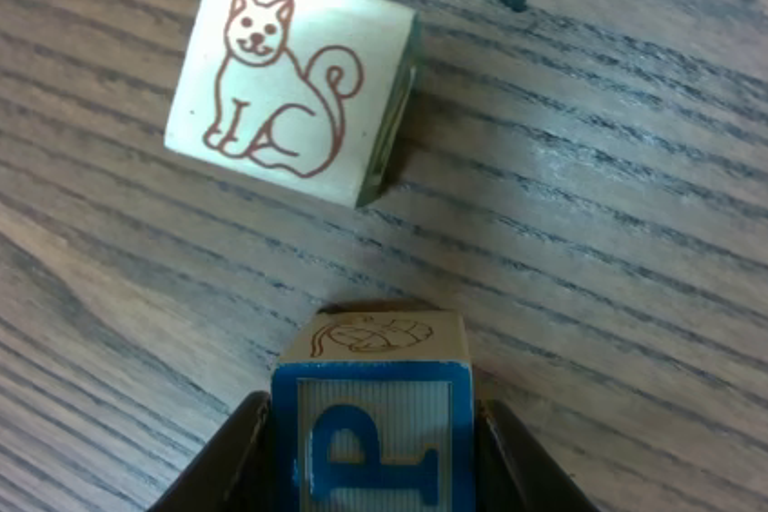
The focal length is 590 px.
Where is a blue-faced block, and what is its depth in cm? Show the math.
Position in the image: (371, 380)
Edges: (278, 428), (472, 428)
Size in pixels = 472 - 278 = 194 px
Physical size ~ 2.8 cm
Depth = focal length * physical size / size in pixels = 590 * 2.8 / 194 = 8.5 cm
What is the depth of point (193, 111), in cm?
8.5
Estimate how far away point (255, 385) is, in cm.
11.9
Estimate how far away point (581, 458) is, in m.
0.113
